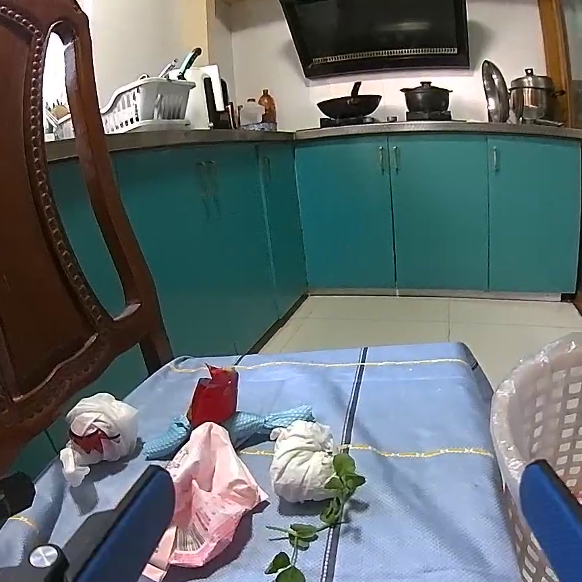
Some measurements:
In camera coordinates, the white basket at (147, 98) has a depth of 33.8 in.
The camera depth at the white cloth at (301, 466) is 11.3 in.
To fit around the white cloth at (301, 466), the fingers should spread 1.7 in.
